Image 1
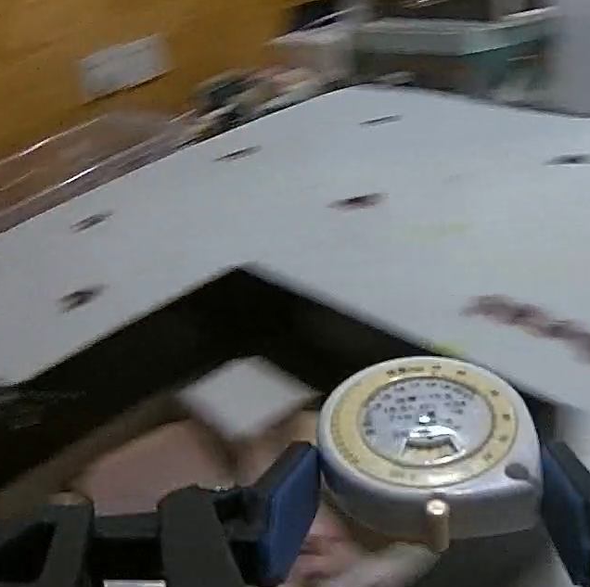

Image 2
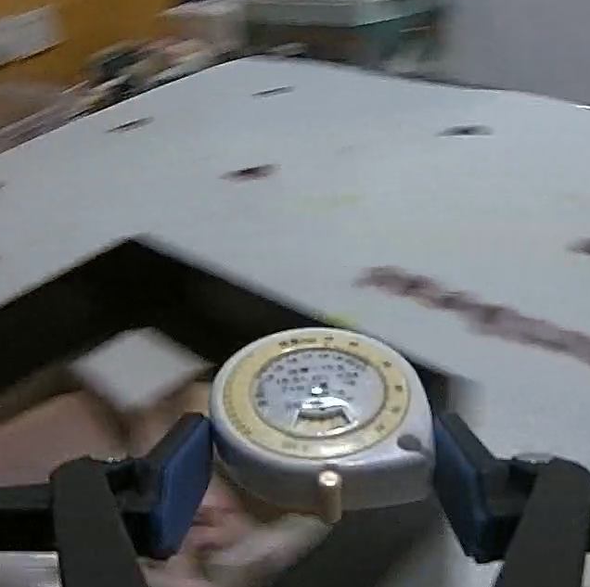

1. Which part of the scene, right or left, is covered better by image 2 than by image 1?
Right.
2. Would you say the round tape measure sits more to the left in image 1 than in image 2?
No.
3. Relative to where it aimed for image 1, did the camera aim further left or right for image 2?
Right.
